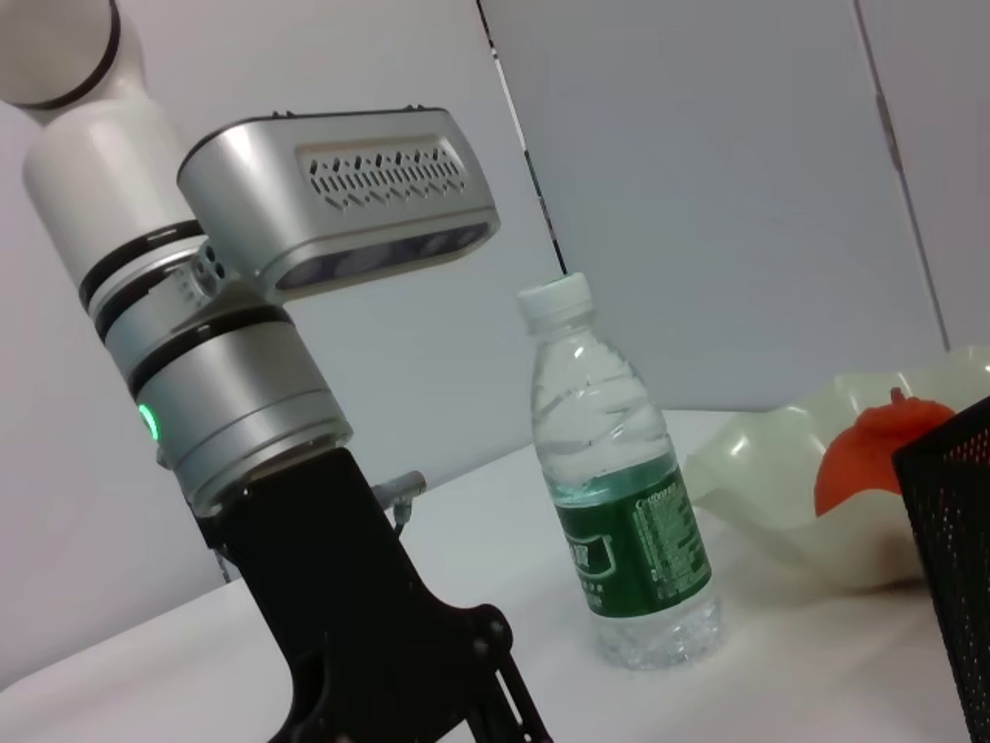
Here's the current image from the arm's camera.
To pick up the bottle at (607, 455), how wide is it across?
A: 3.9 centimeters B: 1.7 centimeters C: 2.6 centimeters D: 5.8 centimeters
D
how long the bottle at (607, 455) is?
A: 39.5 centimeters B: 18.0 centimeters C: 8.2 centimeters D: 86.8 centimeters
B
